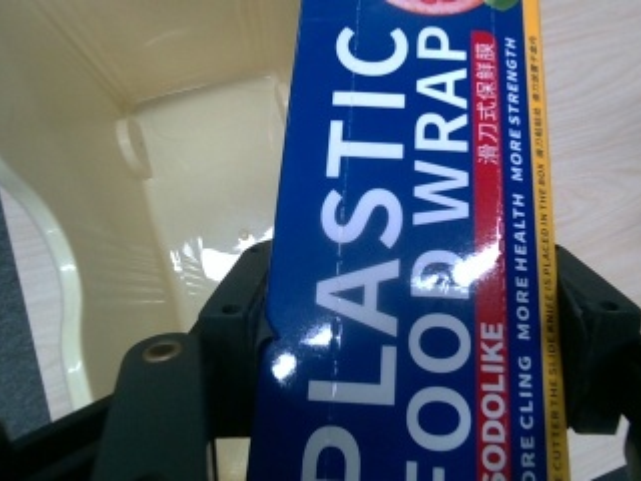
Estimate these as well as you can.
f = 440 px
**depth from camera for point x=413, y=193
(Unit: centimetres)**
Approximately 8.5 centimetres

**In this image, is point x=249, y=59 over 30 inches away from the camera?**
No

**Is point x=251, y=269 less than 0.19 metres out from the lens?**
Yes

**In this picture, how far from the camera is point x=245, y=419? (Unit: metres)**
Approximately 0.080 metres

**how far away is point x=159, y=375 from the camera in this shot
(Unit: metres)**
Approximately 0.066 metres

